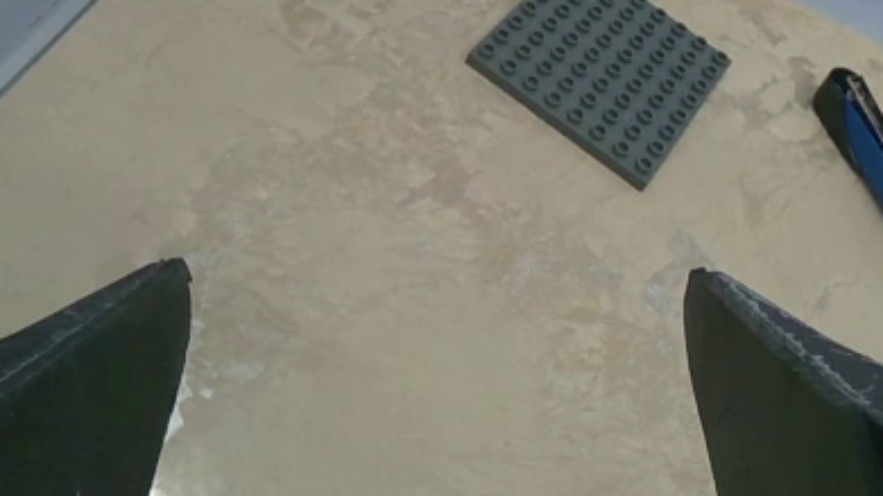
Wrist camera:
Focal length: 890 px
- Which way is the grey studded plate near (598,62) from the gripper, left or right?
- Right.
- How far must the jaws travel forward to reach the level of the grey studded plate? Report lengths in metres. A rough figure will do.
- 0.32 m.
